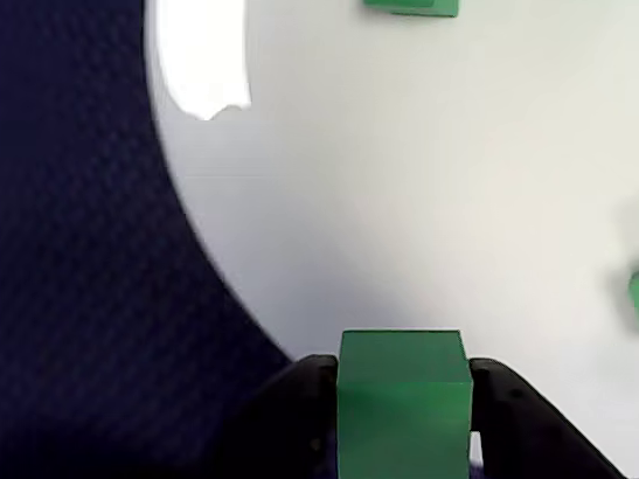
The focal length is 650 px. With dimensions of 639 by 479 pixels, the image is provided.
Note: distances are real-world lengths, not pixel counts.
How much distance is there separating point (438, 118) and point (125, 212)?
108 millimetres

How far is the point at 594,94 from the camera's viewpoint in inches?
6.86

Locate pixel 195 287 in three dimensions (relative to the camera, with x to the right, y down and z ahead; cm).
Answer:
(-4.1, 1.6, 20.5)

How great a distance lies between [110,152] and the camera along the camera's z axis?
209mm

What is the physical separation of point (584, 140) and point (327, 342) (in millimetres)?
112

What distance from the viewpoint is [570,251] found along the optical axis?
187 millimetres

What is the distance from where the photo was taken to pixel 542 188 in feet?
0.61

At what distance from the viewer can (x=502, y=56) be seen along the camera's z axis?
0.18m

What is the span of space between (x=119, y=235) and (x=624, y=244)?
165 mm

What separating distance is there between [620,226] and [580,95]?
42 millimetres

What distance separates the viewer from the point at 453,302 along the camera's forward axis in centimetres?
20.7

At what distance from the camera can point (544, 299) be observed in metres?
0.19

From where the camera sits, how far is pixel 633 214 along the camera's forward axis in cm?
17.6

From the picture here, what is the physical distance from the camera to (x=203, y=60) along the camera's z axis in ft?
0.70

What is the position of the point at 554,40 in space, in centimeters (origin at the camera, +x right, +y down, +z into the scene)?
(7.0, -6.1, 17.6)

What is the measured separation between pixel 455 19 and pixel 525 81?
2.9 cm

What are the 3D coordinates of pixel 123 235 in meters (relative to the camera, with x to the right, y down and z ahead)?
(-0.068, -0.002, 0.209)

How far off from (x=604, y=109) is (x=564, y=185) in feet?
0.09
